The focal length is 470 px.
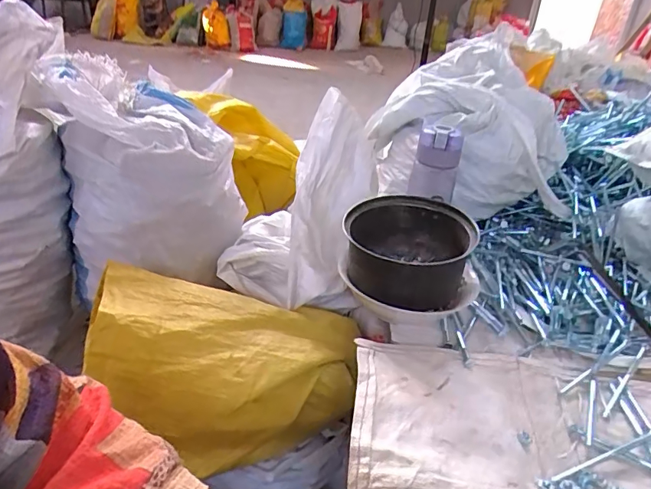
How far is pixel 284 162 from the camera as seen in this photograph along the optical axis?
1011mm

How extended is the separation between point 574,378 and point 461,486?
0.845ft

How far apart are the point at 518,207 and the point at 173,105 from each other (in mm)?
696

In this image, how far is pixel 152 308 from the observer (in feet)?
1.85

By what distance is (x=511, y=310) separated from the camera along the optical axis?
693 millimetres

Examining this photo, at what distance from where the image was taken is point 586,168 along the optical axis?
1141 mm

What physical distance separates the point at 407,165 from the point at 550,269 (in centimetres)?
29.8

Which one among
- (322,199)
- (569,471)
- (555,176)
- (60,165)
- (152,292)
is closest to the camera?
(569,471)

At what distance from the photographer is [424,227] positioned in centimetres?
71.5

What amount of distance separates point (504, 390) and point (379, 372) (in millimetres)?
155

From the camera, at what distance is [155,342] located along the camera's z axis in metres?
0.54

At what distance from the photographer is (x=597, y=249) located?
0.90m

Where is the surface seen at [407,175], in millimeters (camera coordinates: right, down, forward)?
(149, -126, 867)

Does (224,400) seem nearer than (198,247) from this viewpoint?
Yes

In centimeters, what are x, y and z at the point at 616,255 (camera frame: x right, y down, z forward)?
(54.6, 2.1, 89.7)

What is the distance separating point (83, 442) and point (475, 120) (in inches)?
30.20

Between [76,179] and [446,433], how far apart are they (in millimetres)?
590

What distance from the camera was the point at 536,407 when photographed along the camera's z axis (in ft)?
1.83

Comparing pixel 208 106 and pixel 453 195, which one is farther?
pixel 208 106

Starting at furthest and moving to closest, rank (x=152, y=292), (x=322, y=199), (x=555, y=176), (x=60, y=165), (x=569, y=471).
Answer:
(x=555, y=176) > (x=322, y=199) > (x=60, y=165) > (x=152, y=292) > (x=569, y=471)

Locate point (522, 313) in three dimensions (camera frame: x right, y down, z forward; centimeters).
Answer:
(28.8, 10.2, 69.6)

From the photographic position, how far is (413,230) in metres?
0.73
